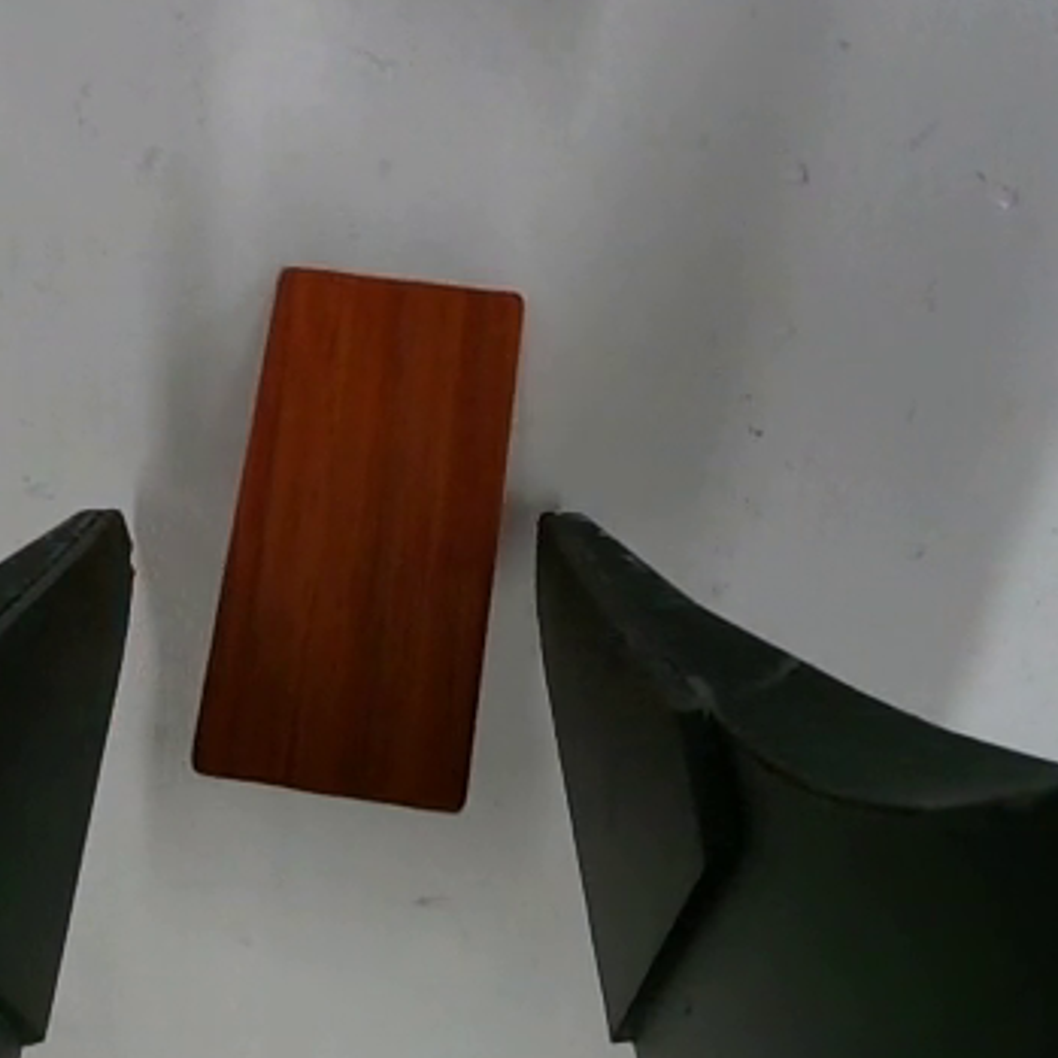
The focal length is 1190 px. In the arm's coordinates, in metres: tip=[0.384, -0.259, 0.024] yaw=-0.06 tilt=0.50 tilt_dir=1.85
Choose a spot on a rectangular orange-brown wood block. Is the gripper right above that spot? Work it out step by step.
Rectangular orange-brown wood block: at (344, 674)
Spot straight below the gripper: (323, 540)
Gap right in the image ≈ 0.008 m
Gap up in the image ≈ -0.001 m
Image right, in the arm's axes = (cos(yaw), sin(yaw)) = (cos(-0.06), sin(-0.06)) = (0.998, -0.060)
Image up, in the arm's axes = (-sin(yaw), cos(yaw)) = (0.060, 0.998)
Move = gap right × image right + gap up × image up = 0.008 × (0.998, -0.060) + (-0.001) × (0.060, 0.998) = (0.008, -0.001) m
Goal = tip + move = (0.384, -0.259) + (0.008, -0.001) = (0.392, -0.260) m
Length of the move = √(0.008² + (-0.001)²) = 0.008 m
Lined up (within 0.02 m)? 0.008 < 0.02, so yes
